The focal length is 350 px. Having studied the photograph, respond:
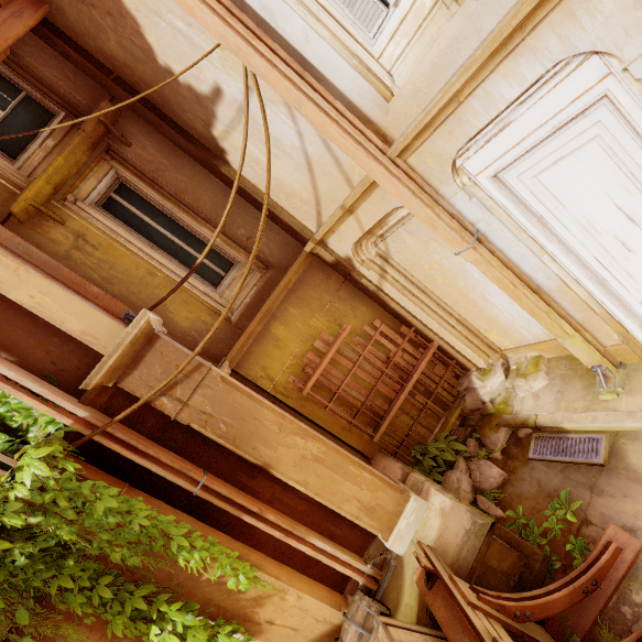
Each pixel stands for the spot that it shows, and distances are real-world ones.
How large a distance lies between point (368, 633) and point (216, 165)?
676 centimetres

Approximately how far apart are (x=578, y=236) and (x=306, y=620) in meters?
5.70

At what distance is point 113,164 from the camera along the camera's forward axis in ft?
19.2

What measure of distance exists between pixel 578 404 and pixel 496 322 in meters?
1.75

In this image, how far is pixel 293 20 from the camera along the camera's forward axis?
148 inches

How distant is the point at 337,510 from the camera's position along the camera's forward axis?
4.53 metres

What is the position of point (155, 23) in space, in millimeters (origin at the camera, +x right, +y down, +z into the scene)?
(-2082, -3756, 4506)

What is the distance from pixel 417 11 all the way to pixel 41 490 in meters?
6.03

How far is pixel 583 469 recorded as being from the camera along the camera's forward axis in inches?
188

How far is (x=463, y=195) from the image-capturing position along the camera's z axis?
419 centimetres

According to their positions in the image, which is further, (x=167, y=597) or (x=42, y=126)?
(x=42, y=126)

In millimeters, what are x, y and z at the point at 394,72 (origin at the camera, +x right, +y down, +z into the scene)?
(819, -2748, 3881)

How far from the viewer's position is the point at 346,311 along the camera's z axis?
645 cm

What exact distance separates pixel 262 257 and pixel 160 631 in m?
5.10

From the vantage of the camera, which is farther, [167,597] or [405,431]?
[405,431]

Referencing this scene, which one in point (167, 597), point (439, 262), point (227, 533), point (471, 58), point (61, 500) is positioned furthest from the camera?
point (439, 262)

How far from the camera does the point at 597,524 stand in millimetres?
4275

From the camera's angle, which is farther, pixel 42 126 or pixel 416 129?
pixel 42 126

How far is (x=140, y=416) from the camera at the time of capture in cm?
420

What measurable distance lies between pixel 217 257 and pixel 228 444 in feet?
12.0

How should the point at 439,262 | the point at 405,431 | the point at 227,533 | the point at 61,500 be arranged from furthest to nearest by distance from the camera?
the point at 405,431 → the point at 439,262 → the point at 227,533 → the point at 61,500

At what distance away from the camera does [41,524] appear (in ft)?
11.1

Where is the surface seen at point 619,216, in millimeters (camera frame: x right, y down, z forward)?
(3257, -1139, 3775)
